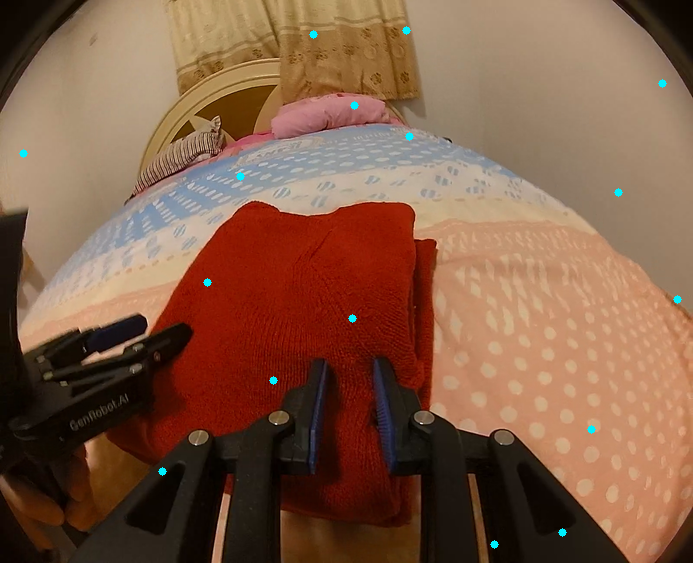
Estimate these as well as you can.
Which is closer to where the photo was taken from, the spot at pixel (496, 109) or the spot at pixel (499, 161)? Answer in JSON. {"result": "spot at pixel (496, 109)"}
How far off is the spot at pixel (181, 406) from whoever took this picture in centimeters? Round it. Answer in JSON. {"result_cm": 12}
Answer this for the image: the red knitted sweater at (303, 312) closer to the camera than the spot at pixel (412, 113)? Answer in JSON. {"result": true}
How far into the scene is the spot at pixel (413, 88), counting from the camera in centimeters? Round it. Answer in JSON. {"result_cm": 119}
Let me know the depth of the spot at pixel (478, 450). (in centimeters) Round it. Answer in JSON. {"result_cm": 6}
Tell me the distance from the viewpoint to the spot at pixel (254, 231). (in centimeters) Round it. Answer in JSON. {"result_cm": 22}
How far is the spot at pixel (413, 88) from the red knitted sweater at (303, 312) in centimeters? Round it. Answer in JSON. {"result_cm": 168}
